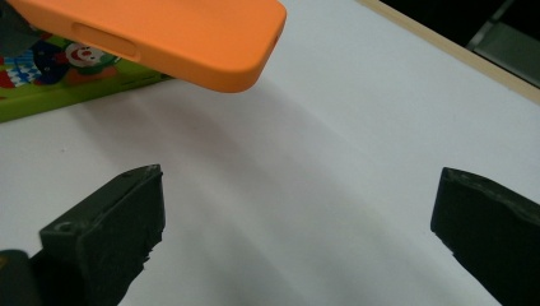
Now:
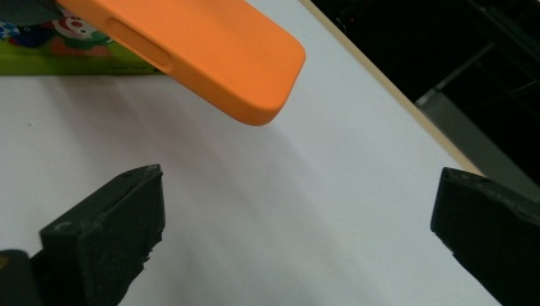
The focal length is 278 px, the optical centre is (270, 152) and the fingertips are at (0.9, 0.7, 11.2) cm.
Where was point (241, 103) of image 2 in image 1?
[207, 71]
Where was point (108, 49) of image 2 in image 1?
[116, 67]
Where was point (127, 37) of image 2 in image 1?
[97, 39]
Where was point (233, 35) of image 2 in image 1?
[202, 14]
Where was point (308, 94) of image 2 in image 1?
[324, 61]
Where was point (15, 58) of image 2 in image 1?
[42, 95]
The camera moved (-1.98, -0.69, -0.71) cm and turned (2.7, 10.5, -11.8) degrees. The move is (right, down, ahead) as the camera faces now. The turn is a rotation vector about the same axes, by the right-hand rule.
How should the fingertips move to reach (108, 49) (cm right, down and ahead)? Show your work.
In image 1: (116, 67)
Lens distortion: small
With the camera's turn undone = (116, 67) rotated by (-2.7, -10.5, 11.8) degrees = (68, 33)
Disparity in x = 68 − 108 = -40 px
Pixels from centre = 68 − 270 = -202 px
Depth = (focal length × move right − pixels from centre × move ahead) ÷ disparity = (278 × (-1.98) − (-202) × (-0.71)) ÷ (-40) = (-550.44 − 143.42) ÷ (-40) = -693.86 ÷ (-40) = 17.3 cm
Right of the camera = (x − centre x) × depth ÷ focal length = (108 − 270) × 17.3 ÷ 278 = -10.1 cm
Down from the camera = (y − centre y) × depth ÷ focal length = (49 − 152) × 17.3 ÷ 278 = -6.4 cm
Offset = (right, down, depth) − fingertips = (-10.1, -6.4, 17.3) − (0.9, 0.7, 11.2) = (-11.0, -7.1, 6.1) cm
Would closing now pinch that exact spot? no
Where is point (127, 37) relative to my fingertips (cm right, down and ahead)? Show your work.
In image 1: (97, 39)
Lens distortion: small
With the camera's turn undone = (97, 39) rotated by (-2.7, -10.5, 11.8) degrees = (52, -2)
Disparity in x = 52 − 127 = -75 px
Pixels from centre = 52 − 270 = -218 px
Depth = (focal length × move right − pixels from centre × move ahead) ÷ disparity = (278 × (-1.98) − (-218) × (-0.71)) ÷ (-75) = (-550.44 − 154.78) ÷ (-75) = -705.22 ÷ (-75) = 9.4 cm
Right of the camera = (x − centre x) × depth ÷ focal length = (127 − 270) × 9.4 ÷ 278 = -4.8 cm
Down from the camera = (y − centre y) × depth ÷ focal length = (37 − 152) × 9.4 ÷ 278 = -3.9 cm
Offset = (right, down, depth) − fingertips = (-4.8, -3.9, 9.4) − (0.9, 0.7, 11.2) = (-5.7, -4.6, -1.8) cm
Would closing now pinch that exact spot? no
